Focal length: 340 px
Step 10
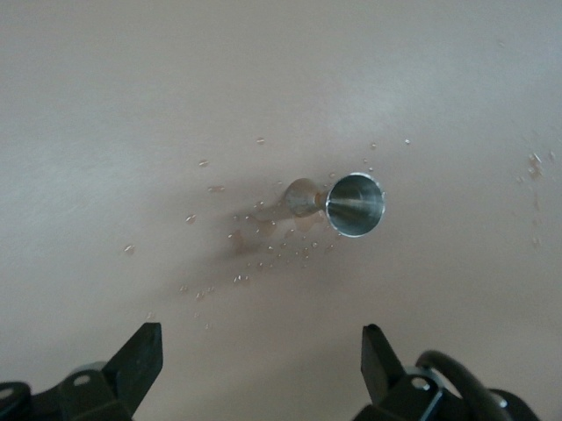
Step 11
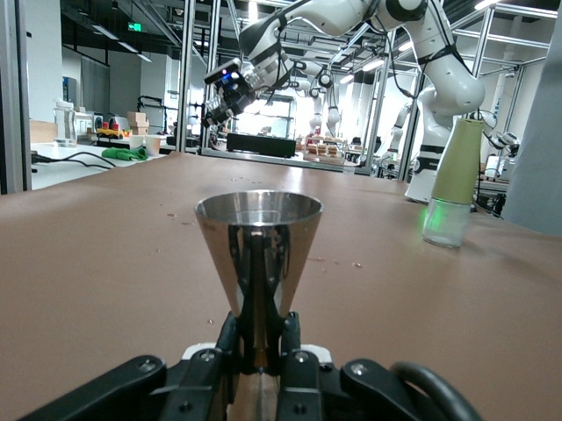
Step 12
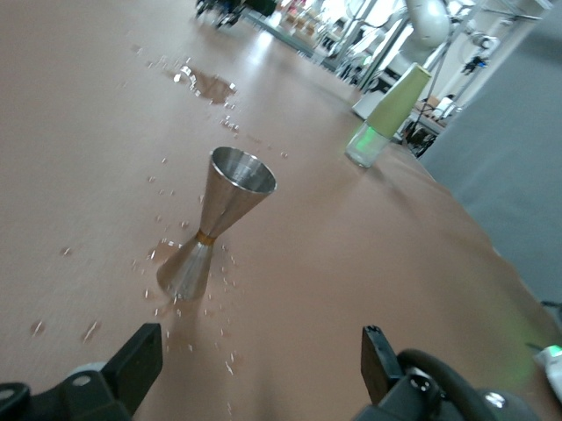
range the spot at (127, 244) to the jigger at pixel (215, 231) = 8.4 centimeters
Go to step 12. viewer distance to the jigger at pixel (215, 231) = 24.8 centimeters
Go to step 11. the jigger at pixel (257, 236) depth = 10.4 centimeters
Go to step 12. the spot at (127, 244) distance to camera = 27.8 centimeters
